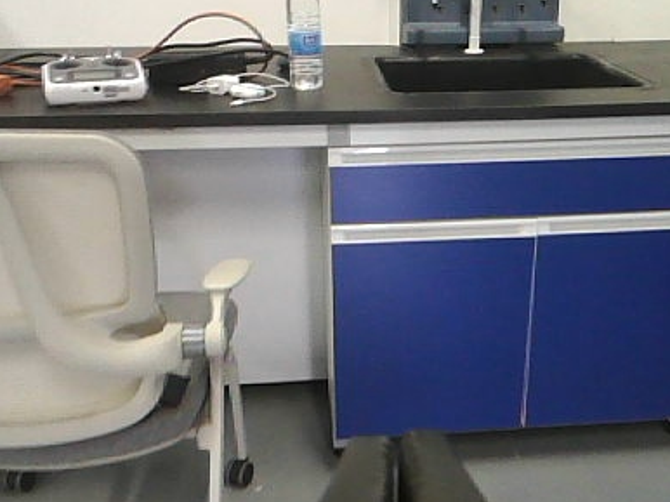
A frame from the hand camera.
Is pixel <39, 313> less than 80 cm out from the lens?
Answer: no
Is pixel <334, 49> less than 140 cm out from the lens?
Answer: no
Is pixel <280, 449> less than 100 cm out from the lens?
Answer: no
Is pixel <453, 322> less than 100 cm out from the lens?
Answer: no
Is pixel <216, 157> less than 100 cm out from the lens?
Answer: no
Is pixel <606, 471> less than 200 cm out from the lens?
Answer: yes
